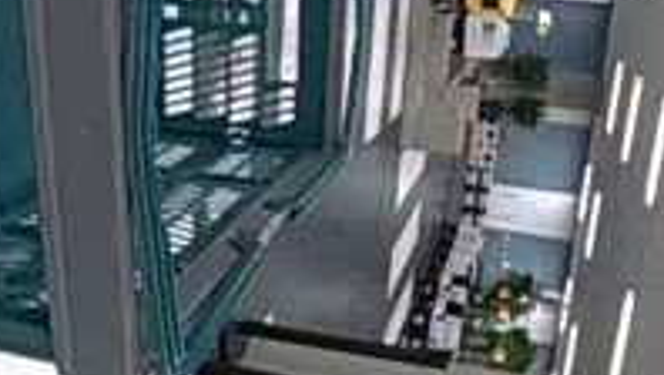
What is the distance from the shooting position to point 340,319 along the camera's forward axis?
5076 mm

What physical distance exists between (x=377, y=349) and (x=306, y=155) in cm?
243.8

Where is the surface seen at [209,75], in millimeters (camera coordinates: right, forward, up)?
(-89, 532, 82)

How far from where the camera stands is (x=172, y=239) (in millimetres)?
370

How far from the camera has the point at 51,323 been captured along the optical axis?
25.7 centimetres

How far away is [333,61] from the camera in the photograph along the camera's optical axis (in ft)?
1.632

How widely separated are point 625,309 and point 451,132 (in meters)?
3.398

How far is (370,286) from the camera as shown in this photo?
19.938 ft

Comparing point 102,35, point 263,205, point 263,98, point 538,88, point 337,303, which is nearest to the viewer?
point 102,35

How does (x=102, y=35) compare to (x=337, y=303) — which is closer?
(x=102, y=35)

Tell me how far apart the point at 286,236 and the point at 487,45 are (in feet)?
19.644

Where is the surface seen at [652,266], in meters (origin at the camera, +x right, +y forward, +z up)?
(3.265, 7.386, -0.805)

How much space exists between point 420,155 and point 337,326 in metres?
3.455

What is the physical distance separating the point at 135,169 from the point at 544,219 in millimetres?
12740

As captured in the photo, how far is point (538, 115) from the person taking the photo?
1231.0 cm

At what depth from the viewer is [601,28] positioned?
11.753m

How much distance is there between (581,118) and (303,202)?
12412 mm

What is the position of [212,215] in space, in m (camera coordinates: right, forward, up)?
(-0.066, 0.403, -0.016)

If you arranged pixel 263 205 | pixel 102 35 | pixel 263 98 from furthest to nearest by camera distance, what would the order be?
pixel 263 98, pixel 263 205, pixel 102 35

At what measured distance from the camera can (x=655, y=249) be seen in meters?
7.407

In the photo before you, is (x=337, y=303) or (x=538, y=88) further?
(x=538, y=88)

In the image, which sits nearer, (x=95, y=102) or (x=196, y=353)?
(x=95, y=102)

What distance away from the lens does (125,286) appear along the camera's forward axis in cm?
24.7
